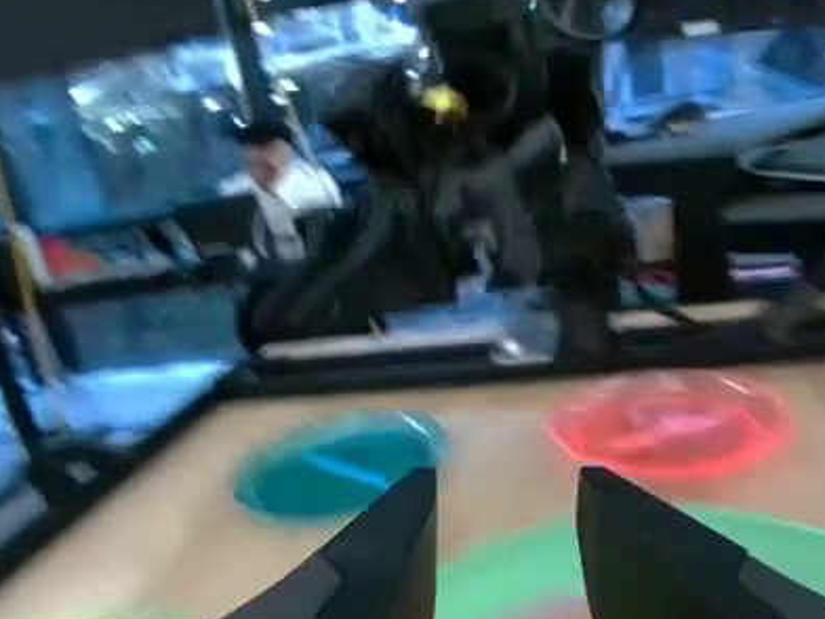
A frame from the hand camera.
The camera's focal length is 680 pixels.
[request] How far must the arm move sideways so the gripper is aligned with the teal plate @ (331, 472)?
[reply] 9.2 centimeters to the left
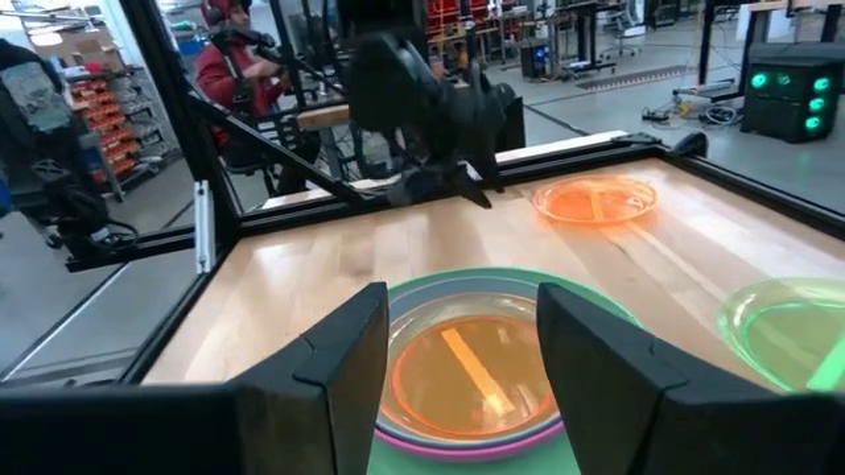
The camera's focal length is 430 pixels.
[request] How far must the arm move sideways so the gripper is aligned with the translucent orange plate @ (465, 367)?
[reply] 2.3 centimeters to the right
